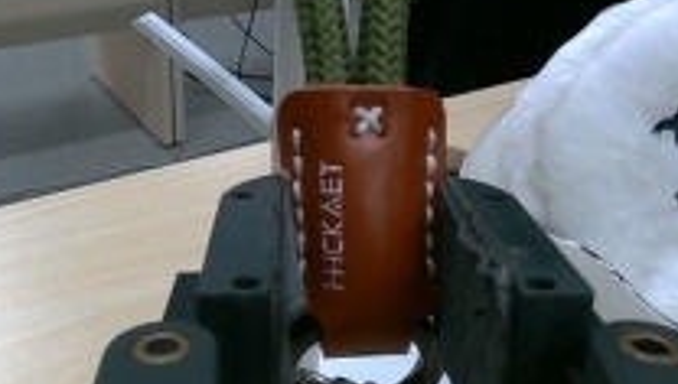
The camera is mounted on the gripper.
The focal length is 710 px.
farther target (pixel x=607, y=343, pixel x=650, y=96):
pixel x=650, y=96
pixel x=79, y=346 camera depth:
0.313 m
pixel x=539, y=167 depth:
0.258 m
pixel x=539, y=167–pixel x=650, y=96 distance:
0.050 m
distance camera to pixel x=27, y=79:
2.109 m
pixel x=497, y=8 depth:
1.364 m
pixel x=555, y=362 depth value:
0.078 m
